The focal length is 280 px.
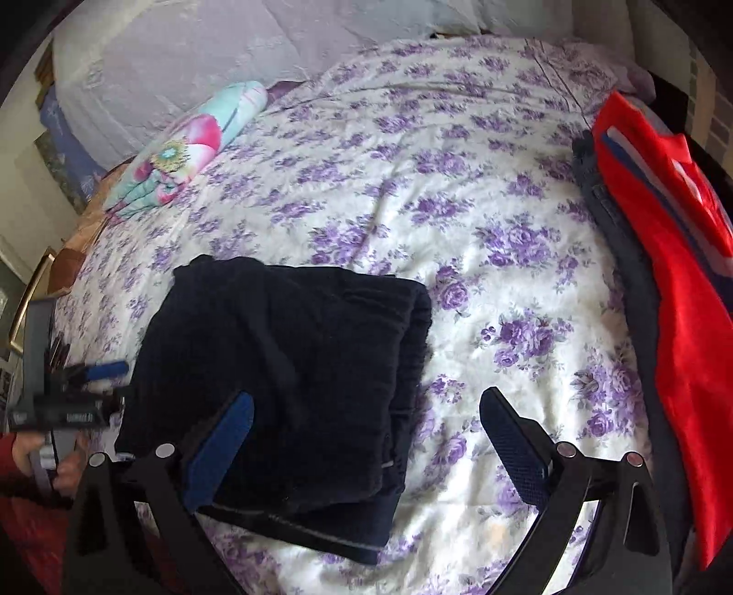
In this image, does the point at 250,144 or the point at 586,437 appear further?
the point at 250,144

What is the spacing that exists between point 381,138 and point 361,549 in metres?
0.458

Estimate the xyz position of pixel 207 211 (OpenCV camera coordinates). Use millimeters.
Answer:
(-258, -161, 377)

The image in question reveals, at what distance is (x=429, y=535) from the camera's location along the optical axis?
0.120 m

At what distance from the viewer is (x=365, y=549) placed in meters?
0.113

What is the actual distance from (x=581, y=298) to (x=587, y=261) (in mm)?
41

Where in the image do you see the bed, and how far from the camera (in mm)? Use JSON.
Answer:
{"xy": [481, 192], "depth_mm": 256}

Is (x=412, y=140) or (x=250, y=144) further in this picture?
(x=250, y=144)

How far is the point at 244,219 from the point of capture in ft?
1.067

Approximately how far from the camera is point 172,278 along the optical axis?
0.307 meters

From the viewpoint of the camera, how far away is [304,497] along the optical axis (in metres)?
0.114

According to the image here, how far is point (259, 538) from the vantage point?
131 millimetres

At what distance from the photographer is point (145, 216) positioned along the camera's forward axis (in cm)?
45.2

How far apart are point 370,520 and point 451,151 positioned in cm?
38.1

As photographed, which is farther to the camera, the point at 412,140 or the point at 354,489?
the point at 412,140

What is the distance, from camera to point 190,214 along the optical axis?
390 mm

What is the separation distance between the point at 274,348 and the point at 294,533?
0.116 metres

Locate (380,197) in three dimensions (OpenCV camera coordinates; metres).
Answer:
(0.011, -0.122, 0.282)
